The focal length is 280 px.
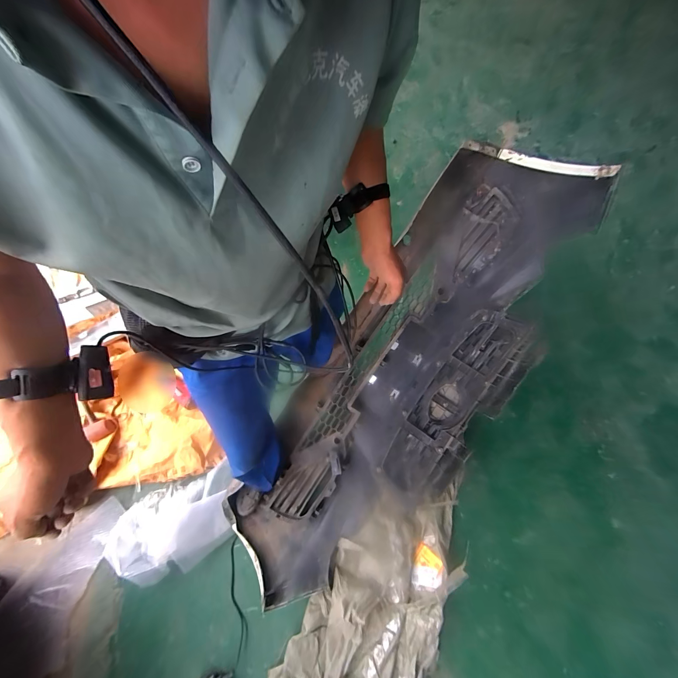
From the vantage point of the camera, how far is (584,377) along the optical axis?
1.25 m

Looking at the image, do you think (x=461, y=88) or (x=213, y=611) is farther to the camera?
(x=461, y=88)

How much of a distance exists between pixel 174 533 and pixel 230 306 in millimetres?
1101

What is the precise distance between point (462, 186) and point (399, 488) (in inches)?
44.30

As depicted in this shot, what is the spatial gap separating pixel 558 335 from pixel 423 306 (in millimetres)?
807

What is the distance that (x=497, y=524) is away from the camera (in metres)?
1.07

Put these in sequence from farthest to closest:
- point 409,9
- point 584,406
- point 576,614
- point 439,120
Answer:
point 439,120 → point 584,406 → point 576,614 → point 409,9

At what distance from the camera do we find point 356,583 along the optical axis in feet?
3.20

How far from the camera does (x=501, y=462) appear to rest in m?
1.17

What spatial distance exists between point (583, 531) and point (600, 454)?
313 mm

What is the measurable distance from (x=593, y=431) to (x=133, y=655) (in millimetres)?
1866

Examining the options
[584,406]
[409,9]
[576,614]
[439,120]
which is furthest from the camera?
[439,120]

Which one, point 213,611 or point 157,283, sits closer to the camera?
point 157,283

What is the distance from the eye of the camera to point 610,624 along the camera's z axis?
931 mm

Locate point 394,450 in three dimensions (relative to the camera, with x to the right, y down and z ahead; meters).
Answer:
(0.222, 0.447, 1.146)

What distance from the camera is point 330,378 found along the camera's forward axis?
1.18 m

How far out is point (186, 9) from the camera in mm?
145

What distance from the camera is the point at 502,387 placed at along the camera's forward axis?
103.5cm

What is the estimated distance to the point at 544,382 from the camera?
50.16 inches

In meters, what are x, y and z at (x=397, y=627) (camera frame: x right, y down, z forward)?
(0.194, 0.961, 0.947)

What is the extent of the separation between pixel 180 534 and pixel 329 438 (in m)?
0.63

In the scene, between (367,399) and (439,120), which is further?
(439,120)

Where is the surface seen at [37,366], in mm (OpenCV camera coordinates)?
(-343, 32, 324)
